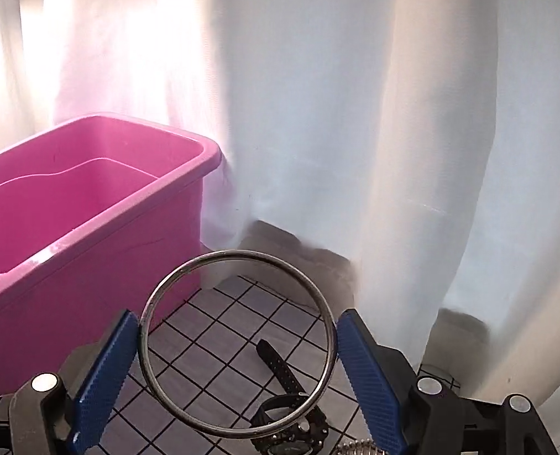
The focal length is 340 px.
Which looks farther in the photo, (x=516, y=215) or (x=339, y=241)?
(x=339, y=241)

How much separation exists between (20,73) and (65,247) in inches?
20.60

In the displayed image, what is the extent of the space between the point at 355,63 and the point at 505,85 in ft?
0.425

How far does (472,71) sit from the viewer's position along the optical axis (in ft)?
0.487

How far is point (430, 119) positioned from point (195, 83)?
21.8cm

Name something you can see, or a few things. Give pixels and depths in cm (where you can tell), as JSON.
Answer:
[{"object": "tub", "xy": [103, 279], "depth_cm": 24.7}, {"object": "bangle", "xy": [235, 345]}]

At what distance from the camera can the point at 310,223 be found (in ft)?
1.200

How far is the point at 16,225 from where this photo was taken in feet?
1.142

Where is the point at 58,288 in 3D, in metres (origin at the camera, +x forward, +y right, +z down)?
(0.205, -0.157, 0.044)

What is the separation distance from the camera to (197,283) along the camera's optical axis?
41.1 centimetres

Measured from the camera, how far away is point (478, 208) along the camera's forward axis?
0.254 meters

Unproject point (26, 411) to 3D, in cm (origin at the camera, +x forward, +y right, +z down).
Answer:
(5.3, -5.6, 4.2)

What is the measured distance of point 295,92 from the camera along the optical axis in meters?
0.310

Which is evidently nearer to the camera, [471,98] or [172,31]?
[471,98]

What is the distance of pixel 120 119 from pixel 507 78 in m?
0.419

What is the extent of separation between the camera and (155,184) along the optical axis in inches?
10.00

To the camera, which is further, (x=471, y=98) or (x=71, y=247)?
(x=71, y=247)

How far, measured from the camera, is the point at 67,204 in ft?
1.351
